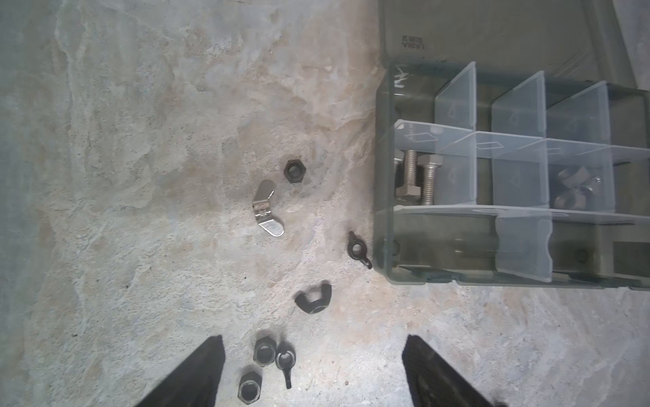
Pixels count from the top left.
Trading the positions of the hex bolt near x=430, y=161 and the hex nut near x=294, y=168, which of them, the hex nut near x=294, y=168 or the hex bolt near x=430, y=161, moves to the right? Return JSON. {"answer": "the hex nut"}
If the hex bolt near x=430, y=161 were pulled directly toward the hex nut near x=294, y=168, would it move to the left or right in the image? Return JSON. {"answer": "left"}
